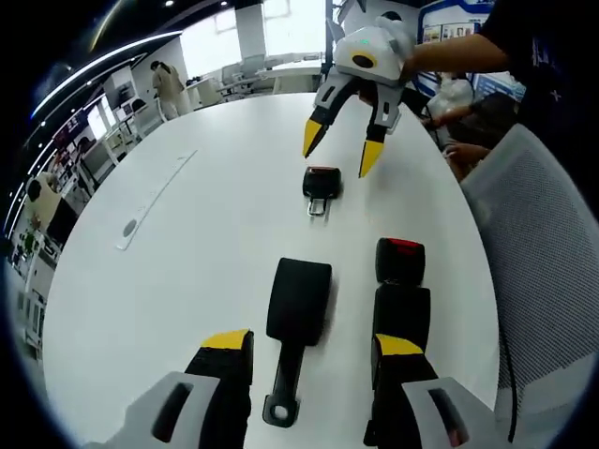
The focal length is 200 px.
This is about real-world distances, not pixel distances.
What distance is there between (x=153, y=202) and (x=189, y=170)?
3.94 inches

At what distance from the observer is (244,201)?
0.278 m

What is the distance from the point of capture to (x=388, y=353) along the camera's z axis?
0.244ft

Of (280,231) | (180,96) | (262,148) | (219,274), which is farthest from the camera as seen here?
(180,96)

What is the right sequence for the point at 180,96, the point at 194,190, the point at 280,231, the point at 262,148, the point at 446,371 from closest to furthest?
the point at 446,371
the point at 280,231
the point at 194,190
the point at 262,148
the point at 180,96

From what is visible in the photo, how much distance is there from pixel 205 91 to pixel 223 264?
11.728ft

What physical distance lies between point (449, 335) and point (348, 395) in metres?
0.121

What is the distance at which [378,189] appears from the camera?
26.7 cm

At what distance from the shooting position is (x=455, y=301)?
15.9cm

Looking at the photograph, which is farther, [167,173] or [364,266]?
[167,173]

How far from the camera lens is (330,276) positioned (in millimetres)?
172

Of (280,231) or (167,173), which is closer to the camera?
(280,231)

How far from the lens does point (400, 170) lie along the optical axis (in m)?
0.292

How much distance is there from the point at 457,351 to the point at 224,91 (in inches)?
144.96

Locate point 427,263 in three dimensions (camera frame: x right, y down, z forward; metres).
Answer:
(0.148, 0.044, 0.192)

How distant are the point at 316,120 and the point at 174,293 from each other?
0.274 m

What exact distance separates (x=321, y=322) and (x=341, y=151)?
28.5cm

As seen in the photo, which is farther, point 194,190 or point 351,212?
point 194,190

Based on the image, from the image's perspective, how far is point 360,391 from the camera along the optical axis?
125 millimetres

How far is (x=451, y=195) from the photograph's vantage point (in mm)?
252

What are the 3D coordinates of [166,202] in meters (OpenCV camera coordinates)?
(-0.244, -0.043, 0.305)

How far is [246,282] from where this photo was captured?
20.3 cm

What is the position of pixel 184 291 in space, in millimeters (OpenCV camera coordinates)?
(-140, 78, 202)
